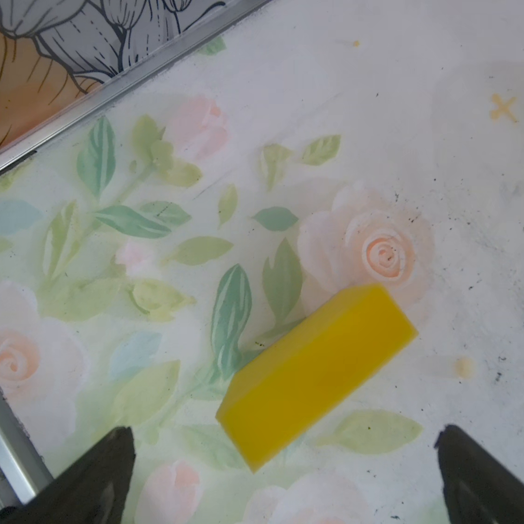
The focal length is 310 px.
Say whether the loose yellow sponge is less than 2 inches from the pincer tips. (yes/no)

Yes

